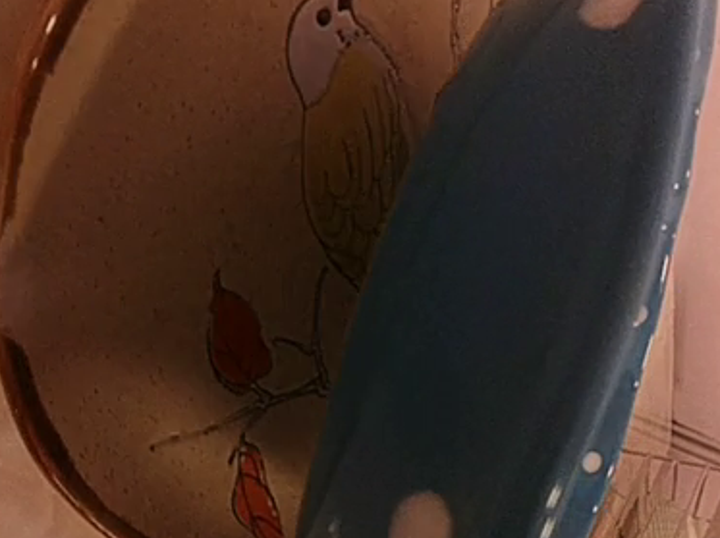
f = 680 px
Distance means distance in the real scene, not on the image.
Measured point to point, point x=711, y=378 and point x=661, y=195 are 30.9 in apart.
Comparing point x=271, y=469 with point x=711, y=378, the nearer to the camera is point x=271, y=469.
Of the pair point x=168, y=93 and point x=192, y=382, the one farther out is point x=192, y=382.
